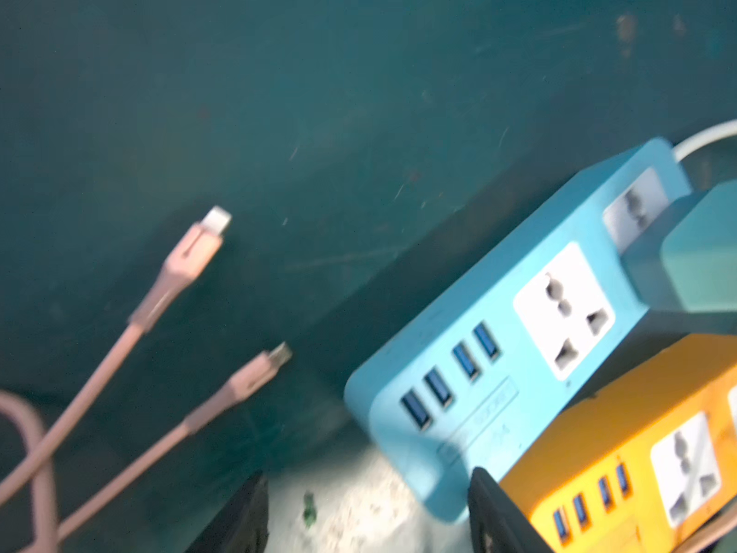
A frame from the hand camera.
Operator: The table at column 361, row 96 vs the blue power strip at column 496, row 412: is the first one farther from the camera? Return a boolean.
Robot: True
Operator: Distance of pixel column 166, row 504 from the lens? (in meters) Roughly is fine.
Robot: 0.09 meters.
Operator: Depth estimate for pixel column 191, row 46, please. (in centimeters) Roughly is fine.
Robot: 11 centimeters.
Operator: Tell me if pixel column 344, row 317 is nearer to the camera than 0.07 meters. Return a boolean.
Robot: False
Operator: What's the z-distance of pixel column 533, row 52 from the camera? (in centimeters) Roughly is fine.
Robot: 15 centimeters.
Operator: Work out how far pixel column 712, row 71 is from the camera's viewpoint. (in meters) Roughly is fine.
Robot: 0.18 meters.
